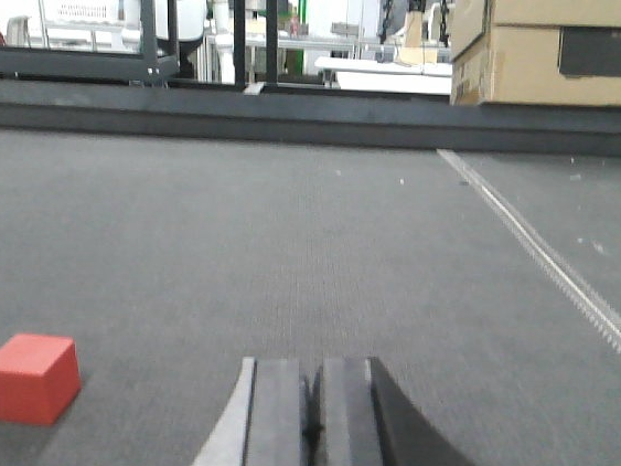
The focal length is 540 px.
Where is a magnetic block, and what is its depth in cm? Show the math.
Location: (30, 379)
Edges: (30, 334), (30, 424)
Size in the image = 424 - 334 = 90 px
Real size: about 5.2 cm
Distance from the camera = focal length * real size / size in the image = 540 * 5.2 / 90 = 31.2 cm
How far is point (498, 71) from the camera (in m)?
0.909
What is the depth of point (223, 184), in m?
0.737
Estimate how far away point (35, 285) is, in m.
0.459
